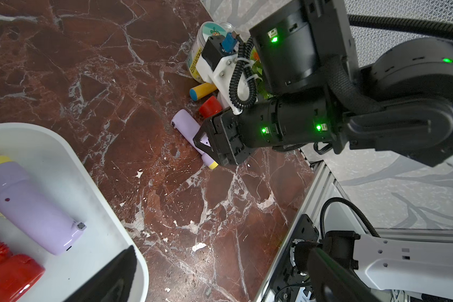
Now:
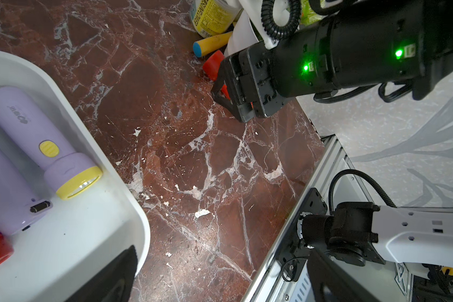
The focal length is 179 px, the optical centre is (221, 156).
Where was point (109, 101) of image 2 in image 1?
[115, 148]
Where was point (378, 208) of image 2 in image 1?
[359, 237]
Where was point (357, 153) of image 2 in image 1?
[345, 178]
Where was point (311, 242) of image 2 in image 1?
[304, 268]
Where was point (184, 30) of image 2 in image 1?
[182, 77]
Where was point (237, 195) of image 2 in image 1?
[232, 226]
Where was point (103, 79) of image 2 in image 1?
[110, 128]
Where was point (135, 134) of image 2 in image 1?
[137, 176]
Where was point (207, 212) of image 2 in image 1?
[204, 245]
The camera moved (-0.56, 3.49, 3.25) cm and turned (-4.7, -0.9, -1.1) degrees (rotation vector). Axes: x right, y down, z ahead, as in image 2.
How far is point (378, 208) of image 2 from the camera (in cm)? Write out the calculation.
Same point in image 1: (359, 237)
Lens distortion: small, but non-square pixels can throw off triangulation
Depth by eye ≈ 28.5 cm
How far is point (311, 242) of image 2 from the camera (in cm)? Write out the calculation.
Same point in image 1: (304, 268)
Lens distortion: small, but non-square pixels can throw off triangulation
Depth by eye ≈ 36.6 cm
